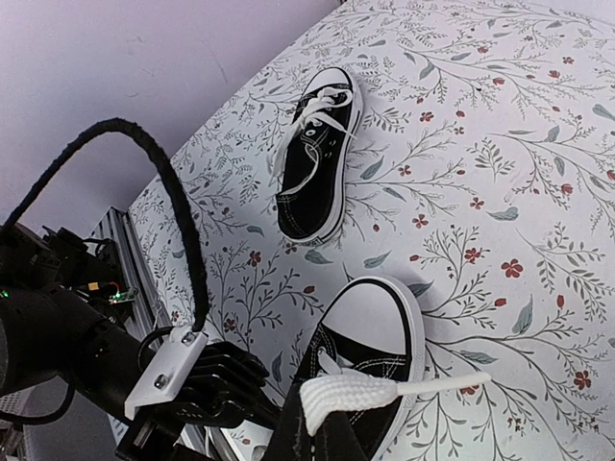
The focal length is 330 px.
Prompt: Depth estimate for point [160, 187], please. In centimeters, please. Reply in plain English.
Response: Point [160, 187] sits 54.4 cm from the camera.

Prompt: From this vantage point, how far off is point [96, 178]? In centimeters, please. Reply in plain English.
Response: In this image, the depth of point [96, 178] is roughly 57.9 cm.

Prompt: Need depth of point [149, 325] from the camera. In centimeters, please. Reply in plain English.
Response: The depth at point [149, 325] is 38.4 cm.

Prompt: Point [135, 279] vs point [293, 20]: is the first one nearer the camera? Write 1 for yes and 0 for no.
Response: 1

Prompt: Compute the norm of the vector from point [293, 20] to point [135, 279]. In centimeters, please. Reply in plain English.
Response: The vector from point [293, 20] to point [135, 279] has a length of 63.1 cm.

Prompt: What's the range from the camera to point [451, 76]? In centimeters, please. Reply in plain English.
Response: From the viewpoint of this photo, point [451, 76] is 35.2 cm away.

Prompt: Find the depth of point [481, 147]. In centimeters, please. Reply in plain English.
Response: In this image, the depth of point [481, 147] is roughly 28.6 cm.

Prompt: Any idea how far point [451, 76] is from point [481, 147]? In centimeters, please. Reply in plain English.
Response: Point [451, 76] and point [481, 147] sit about 12.8 cm from each other.

